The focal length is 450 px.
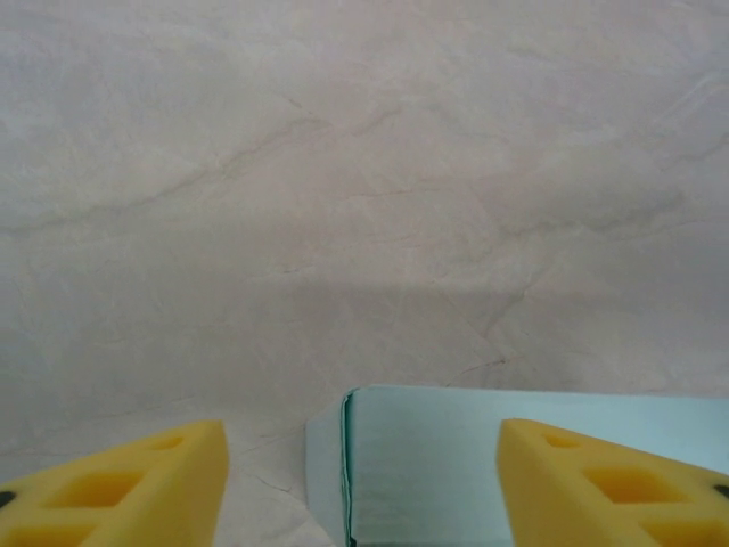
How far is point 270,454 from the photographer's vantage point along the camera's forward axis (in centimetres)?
20.7

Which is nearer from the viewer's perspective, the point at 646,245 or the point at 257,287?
the point at 257,287

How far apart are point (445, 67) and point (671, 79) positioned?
7.98 inches

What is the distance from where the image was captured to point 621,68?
36.1 centimetres

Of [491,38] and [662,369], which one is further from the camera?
[491,38]

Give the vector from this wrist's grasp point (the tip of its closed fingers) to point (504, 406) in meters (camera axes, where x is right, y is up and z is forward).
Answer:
(0.042, -0.003, 0.038)

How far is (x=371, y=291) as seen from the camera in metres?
0.25

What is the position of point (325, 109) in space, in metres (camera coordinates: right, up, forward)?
(-0.021, 0.106, 0.288)

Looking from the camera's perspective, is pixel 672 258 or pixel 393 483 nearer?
pixel 393 483

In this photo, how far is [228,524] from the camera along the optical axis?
193 millimetres

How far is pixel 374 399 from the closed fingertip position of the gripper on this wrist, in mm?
32

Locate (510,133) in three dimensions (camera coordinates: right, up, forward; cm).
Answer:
(10.7, 9.8, 31.1)

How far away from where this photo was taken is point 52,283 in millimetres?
217

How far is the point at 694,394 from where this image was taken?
26.1cm

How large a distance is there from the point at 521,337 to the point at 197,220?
0.630 ft

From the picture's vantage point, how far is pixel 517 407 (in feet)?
0.43

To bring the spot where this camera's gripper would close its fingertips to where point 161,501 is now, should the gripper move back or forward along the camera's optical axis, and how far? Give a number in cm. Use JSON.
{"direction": "back", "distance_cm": 2.8}

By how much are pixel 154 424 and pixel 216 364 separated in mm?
38

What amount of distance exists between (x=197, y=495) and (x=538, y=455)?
59mm

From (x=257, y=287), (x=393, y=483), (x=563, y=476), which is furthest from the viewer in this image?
(x=257, y=287)

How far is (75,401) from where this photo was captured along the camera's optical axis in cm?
20.0

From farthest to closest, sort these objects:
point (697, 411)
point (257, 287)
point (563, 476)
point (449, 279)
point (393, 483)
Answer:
point (449, 279), point (257, 287), point (697, 411), point (393, 483), point (563, 476)

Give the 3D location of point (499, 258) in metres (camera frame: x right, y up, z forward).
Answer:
(0.086, 0.010, 0.271)

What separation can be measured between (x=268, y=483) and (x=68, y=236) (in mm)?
159

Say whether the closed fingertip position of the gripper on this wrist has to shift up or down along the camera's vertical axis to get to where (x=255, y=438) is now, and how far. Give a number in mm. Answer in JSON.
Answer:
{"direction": "down", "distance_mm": 41}

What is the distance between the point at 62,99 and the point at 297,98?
136 mm

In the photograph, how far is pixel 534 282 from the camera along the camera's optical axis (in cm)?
27.0
